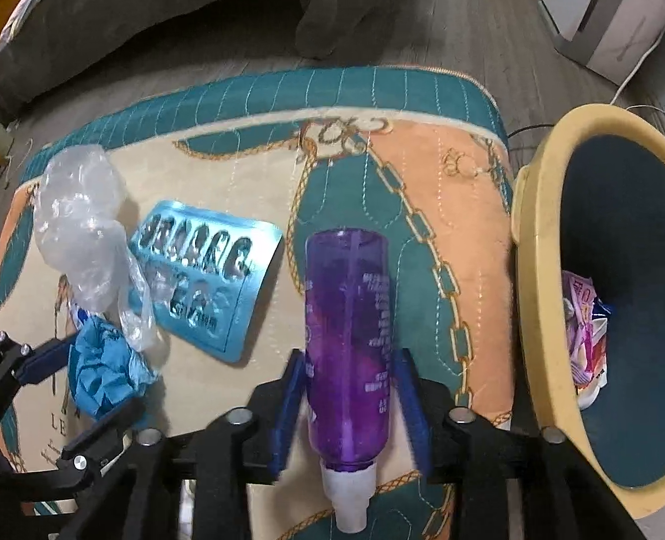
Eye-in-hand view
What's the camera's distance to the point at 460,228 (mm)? 133 mm
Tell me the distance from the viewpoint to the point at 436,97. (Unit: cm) 15.2 cm
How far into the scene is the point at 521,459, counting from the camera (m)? 0.058 m
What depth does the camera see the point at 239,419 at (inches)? 2.9 in
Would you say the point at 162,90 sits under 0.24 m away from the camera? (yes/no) no
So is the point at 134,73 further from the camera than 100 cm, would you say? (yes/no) no
